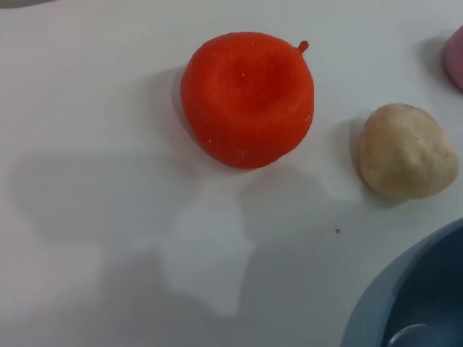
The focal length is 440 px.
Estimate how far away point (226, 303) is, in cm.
24.7
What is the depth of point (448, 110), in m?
0.348
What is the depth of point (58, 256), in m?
0.237
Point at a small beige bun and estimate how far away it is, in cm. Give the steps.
Location: (406, 152)
Opposite edges: (379, 107), (424, 197)
Apparent size = sqrt((424 - 379)^2 + (197 - 107)^2) = 101 px
Actual size ≈ 6.6 cm
Depth = focal length * actual size / apparent size = 440 * 6.6 / 101 = 28.8 cm
